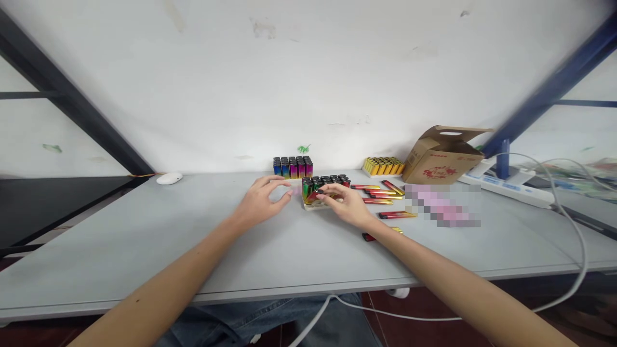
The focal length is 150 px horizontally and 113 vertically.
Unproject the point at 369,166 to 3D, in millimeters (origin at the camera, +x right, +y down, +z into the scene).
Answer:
(192, -34, 511)

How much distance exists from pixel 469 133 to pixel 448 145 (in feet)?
0.193

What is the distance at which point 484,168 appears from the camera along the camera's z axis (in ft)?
1.532

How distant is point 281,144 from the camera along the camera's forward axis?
47.8 cm

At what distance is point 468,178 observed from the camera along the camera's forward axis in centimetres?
48.4

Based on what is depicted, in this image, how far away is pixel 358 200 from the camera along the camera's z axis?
0.954 feet

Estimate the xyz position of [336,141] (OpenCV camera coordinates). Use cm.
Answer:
(7.7, -13.5, 47.6)

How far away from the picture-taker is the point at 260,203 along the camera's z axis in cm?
26.4

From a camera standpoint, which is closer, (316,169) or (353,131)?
(353,131)

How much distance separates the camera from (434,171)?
1.422 feet

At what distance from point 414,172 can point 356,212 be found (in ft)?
0.992

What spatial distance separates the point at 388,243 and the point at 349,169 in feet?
1.174

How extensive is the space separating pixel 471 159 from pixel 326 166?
1.252 ft

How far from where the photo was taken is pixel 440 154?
392 mm

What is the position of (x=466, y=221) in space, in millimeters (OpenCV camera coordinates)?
(331, 135, 328)

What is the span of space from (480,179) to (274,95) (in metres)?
0.694

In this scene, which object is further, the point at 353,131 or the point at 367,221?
the point at 353,131

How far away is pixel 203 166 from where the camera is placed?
0.516 m

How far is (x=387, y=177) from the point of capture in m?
0.511

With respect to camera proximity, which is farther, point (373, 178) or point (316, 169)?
point (316, 169)

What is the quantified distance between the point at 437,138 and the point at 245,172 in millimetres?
591
